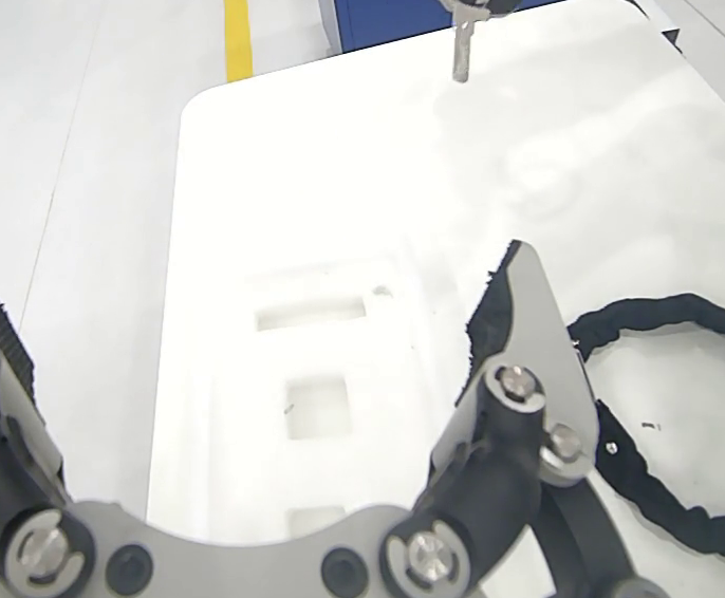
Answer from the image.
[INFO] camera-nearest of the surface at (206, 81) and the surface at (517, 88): The surface at (517, 88).
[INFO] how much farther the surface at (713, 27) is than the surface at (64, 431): 409 millimetres.
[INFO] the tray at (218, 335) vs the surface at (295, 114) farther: The surface at (295, 114).
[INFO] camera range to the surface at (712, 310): 442 millimetres.
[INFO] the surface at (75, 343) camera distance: 1167 millimetres.
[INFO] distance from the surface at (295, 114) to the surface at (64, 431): 906 millimetres.
